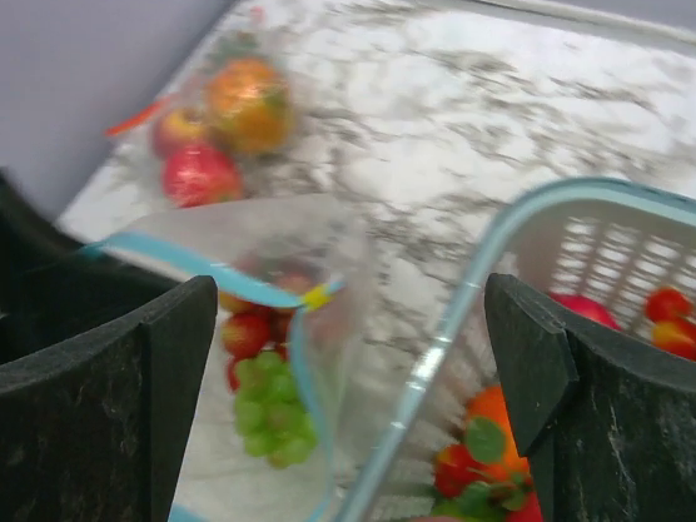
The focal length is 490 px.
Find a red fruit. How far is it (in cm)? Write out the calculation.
Pixel: (199, 177)
Edges: (162, 180), (236, 167)
Apparent size = √((236 − 162)² + (180 − 167)²) = 75 px
Actual size ≈ 7.6 cm
Distance from the camera = focal length × actual size / apparent size = 490 × 7.6 / 75 = 49.7 cm
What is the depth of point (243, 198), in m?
0.549
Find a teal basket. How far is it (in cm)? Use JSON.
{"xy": [609, 240], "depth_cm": 29.7}
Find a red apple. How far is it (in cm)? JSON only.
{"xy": [183, 127], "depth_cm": 53.0}
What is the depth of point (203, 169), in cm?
50.2
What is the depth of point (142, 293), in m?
0.253
